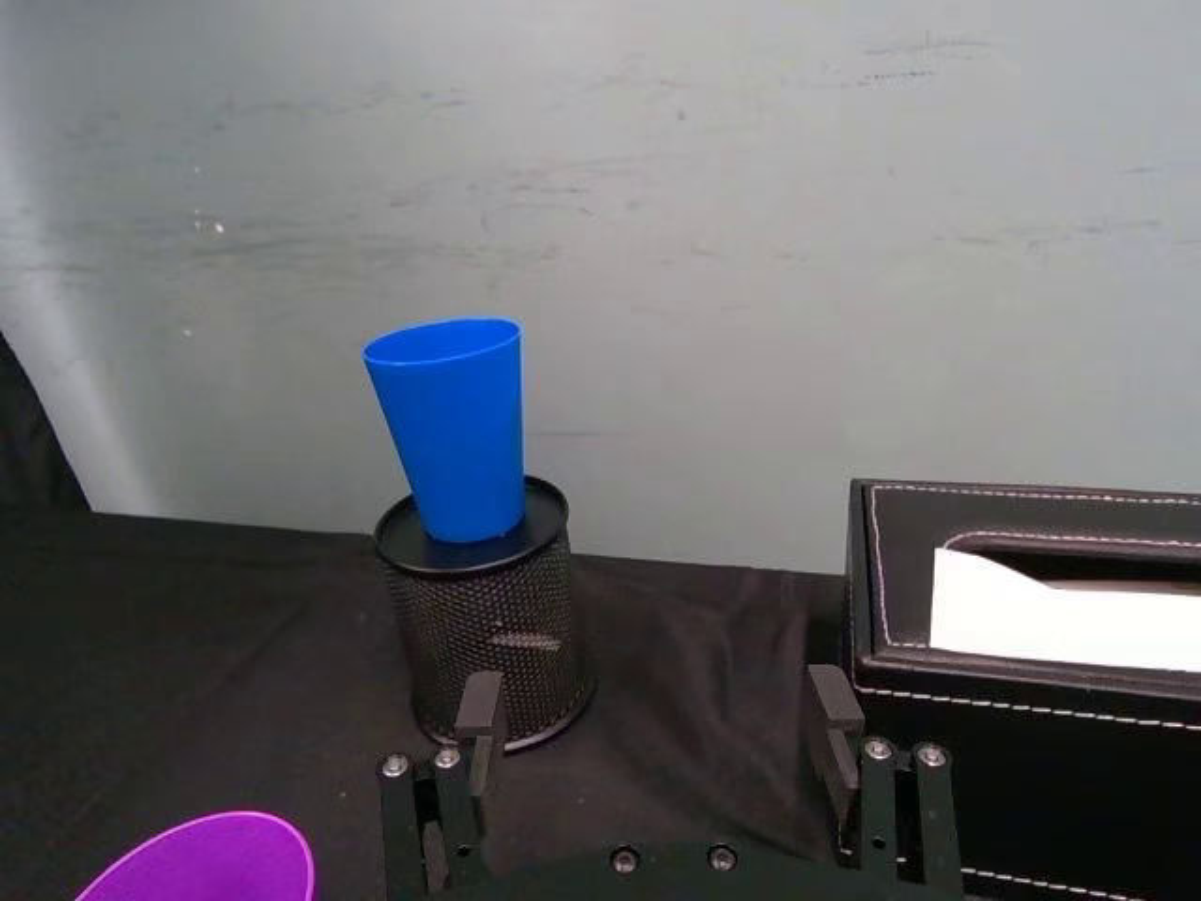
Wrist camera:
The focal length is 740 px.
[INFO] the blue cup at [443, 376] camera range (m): 0.27
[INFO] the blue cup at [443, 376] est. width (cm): 5
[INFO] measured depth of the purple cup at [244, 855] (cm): 21
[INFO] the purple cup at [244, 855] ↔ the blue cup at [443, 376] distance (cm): 16
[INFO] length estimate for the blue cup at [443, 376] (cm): 9
